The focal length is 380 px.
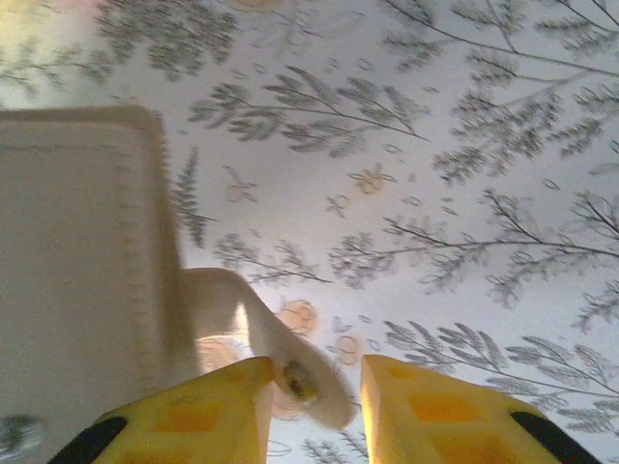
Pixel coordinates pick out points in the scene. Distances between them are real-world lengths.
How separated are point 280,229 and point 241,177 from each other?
0.031m

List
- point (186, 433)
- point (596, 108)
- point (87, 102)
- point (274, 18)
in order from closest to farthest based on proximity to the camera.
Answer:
point (186, 433) → point (596, 108) → point (274, 18) → point (87, 102)

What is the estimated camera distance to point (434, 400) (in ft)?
0.234

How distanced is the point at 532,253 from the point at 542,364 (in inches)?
1.76

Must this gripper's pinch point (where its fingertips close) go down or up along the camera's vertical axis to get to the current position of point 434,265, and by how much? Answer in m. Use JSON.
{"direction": "up", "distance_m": 0.022}

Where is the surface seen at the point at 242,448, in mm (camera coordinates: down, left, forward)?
(35, 11, 61)

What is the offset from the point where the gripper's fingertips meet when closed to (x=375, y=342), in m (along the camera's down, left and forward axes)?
(0.013, -0.027, 0.073)

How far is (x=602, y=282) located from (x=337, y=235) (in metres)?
0.103

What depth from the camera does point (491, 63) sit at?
5.65 inches

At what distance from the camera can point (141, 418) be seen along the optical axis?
6.5cm

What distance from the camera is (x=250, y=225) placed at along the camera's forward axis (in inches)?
7.04

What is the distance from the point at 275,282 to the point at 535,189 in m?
0.116

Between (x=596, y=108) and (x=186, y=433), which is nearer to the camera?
(x=186, y=433)

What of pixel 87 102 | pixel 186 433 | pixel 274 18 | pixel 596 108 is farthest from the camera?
pixel 87 102

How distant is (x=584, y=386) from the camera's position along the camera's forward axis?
0.144 meters

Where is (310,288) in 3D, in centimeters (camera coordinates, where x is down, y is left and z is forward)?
(2.6, 0.1, 17.3)

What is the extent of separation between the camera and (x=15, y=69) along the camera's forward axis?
0.696 feet

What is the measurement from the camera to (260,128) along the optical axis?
173mm

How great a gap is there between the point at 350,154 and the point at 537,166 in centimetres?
7.2

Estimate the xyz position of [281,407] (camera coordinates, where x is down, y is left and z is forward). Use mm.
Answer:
(86, 15, 183)

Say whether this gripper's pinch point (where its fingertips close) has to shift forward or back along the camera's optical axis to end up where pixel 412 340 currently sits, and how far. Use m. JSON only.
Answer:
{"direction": "forward", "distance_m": 0.068}

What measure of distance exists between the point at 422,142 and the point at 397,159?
12mm

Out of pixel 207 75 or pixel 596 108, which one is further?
pixel 207 75

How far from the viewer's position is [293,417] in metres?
0.182

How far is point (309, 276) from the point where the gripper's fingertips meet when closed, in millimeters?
81

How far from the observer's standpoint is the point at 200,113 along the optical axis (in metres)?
0.181
